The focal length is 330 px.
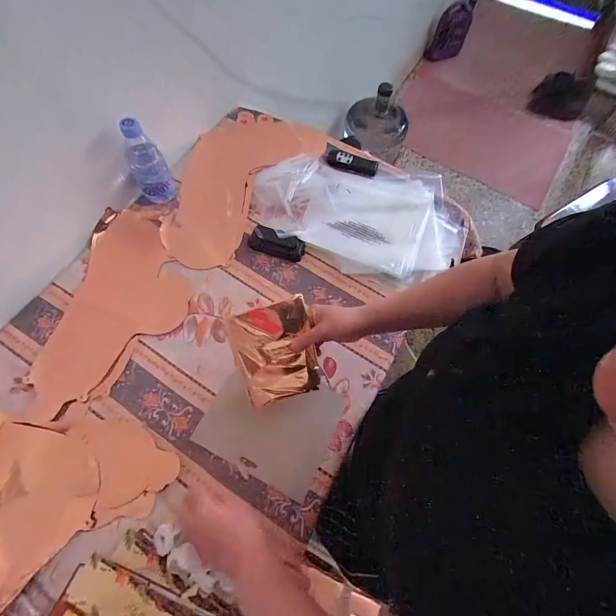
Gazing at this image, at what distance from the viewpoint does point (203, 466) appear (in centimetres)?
49.0

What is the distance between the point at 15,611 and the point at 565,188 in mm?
2345

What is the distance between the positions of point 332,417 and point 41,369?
468 millimetres

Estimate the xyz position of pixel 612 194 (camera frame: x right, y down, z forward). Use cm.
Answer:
(151.6, -56.3, 164.7)

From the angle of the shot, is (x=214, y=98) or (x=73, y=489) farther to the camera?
(x=214, y=98)

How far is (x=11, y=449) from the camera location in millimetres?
470

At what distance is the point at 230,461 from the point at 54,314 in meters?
0.392

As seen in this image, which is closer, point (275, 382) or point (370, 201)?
point (275, 382)

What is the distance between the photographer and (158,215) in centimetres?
64.7

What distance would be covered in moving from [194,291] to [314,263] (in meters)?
0.227

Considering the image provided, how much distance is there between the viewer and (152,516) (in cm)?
45.5

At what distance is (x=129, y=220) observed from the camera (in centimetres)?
63.9

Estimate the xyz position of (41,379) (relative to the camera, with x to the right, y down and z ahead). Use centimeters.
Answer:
(-41.6, 11.1, 51.6)

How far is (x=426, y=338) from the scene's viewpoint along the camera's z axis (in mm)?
573

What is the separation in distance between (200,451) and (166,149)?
0.578 metres

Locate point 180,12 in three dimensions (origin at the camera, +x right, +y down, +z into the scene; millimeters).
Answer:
(-151, -349, 391)

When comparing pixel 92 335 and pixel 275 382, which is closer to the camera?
pixel 275 382

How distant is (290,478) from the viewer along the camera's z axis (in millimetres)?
490

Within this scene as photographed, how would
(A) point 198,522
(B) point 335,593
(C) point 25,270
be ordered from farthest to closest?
(B) point 335,593
(C) point 25,270
(A) point 198,522

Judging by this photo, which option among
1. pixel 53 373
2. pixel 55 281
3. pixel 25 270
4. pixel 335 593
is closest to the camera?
pixel 53 373

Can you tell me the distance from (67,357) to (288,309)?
0.369m

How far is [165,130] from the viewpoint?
0.624 m

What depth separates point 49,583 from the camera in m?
0.422
